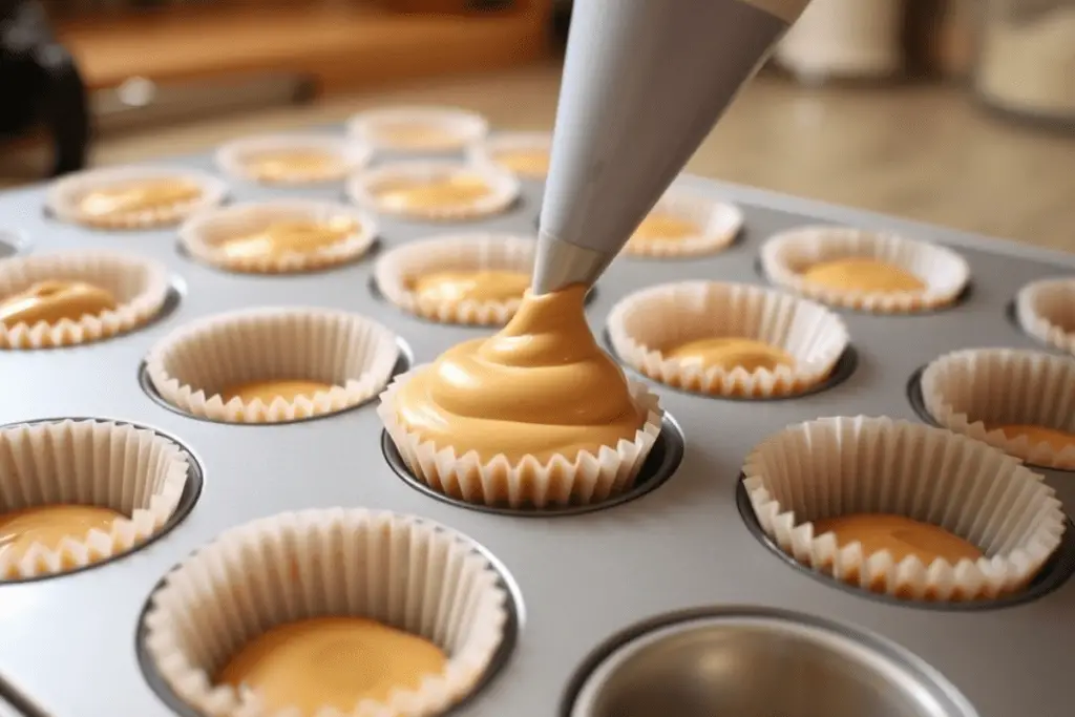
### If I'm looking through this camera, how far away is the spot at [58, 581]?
Roughly 33.5 cm.

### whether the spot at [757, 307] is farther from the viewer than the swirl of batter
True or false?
True

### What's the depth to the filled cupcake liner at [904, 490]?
That's 39.0 cm.

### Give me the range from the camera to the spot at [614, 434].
The camera is 36.7 cm from the spot at [614, 434].

